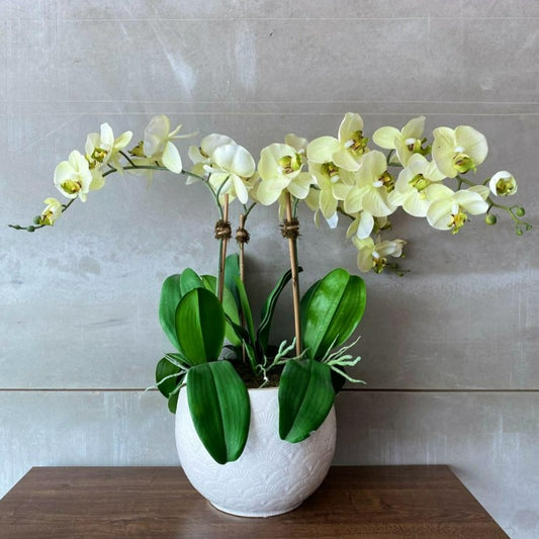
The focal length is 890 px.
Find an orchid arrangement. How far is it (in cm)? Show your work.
Pixel: (330, 298)
Endpoints: (164, 323), (483, 137)
Size in the image = sqrt((483 - 164)^2 + (323 - 137)^2) = 369 px
Actual size: about 55.2 cm
Distance = focal length * actual size / size in the image = 890 * 55.2 / 369 = 133.1 cm
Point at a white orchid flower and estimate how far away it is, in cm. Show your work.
Pixel: (371, 187)
Endpoints: (367, 211), (377, 151)
Size in the image = sqrt((377 - 367)^2 + (211 - 151)^2) = 61 px
Actual size: about 9.2 cm
Distance = focal length * actual size / size in the image = 890 * 9.2 / 61 = 134.2 cm
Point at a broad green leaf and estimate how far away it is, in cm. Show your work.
Pixel: (218, 409)
Endpoints: (209, 363), (230, 461)
Size in the image = sqrt((230 - 209)^2 + (461 - 363)^2) = 100 px
Actual size: about 14.0 cm
Distance = focal length * actual size / size in the image = 890 * 14.0 / 100 = 124.6 cm
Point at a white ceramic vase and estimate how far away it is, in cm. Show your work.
Pixel: (259, 460)
Endpoints: (180, 458), (330, 464)
Size in the image = sqrt((330 - 180)^2 + (464 - 458)^2) = 150 px
Actual size: about 21.8 cm
Distance = focal length * actual size / size in the image = 890 * 21.8 / 150 = 129.3 cm
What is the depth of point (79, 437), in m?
1.563
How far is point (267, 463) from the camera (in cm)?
128.5
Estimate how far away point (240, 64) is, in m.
1.547
